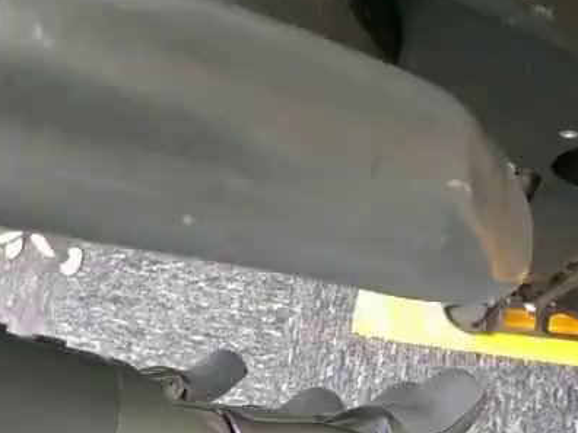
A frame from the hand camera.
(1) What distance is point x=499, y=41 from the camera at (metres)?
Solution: 0.187
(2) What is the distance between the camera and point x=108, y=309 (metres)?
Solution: 1.037
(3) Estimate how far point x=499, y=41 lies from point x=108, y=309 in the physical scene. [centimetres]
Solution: 94.3
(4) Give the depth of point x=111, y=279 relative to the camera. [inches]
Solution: 41.8
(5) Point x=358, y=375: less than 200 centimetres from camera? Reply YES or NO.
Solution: YES
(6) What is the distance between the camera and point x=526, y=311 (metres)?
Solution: 0.601
